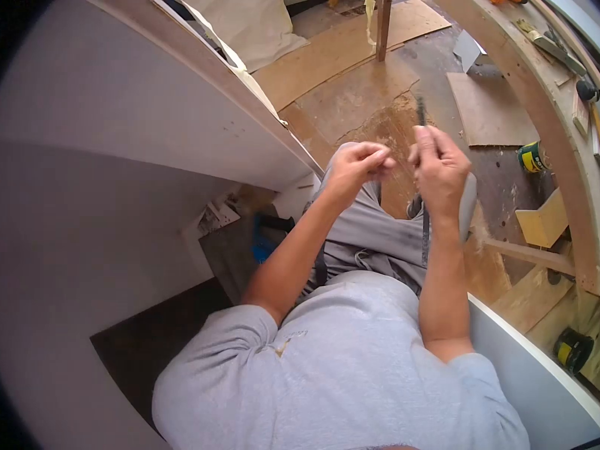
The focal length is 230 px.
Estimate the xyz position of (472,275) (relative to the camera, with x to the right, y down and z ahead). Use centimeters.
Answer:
(87.8, 25.5, 92.1)

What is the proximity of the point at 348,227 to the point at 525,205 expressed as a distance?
1.158 m

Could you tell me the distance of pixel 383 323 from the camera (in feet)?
1.017

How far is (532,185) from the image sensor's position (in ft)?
2.493

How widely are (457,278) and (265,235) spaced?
1.870 feet

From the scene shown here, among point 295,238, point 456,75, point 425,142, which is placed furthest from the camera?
point 456,75

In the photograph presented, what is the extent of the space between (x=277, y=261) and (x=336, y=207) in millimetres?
147

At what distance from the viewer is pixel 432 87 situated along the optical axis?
927 millimetres

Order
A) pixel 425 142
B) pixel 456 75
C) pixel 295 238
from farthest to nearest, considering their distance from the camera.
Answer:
1. pixel 456 75
2. pixel 295 238
3. pixel 425 142

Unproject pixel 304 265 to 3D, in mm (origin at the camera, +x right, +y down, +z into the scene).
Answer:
(9, 75, 426)

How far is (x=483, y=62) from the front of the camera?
0.815 m

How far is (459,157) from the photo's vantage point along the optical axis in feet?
0.806

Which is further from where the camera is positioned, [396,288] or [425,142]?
[396,288]

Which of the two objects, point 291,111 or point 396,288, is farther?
point 291,111

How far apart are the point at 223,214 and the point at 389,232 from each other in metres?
0.544

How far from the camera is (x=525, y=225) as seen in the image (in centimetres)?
78.4

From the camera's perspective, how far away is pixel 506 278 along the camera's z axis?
0.899m

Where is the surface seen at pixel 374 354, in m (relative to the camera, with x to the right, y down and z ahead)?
(0.088, 0.158, 0.238)

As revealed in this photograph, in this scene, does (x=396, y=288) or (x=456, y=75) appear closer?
(x=396, y=288)

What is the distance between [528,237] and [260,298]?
1.360 metres

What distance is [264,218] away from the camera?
0.734 m

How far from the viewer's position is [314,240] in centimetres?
41.3

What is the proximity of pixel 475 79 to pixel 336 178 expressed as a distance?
51.59 inches
